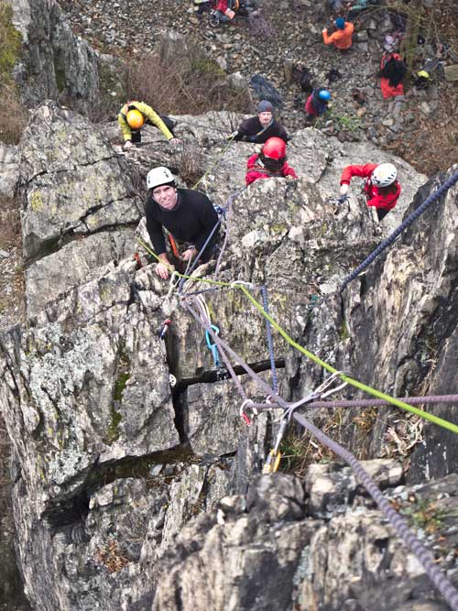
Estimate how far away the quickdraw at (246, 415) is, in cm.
432.0
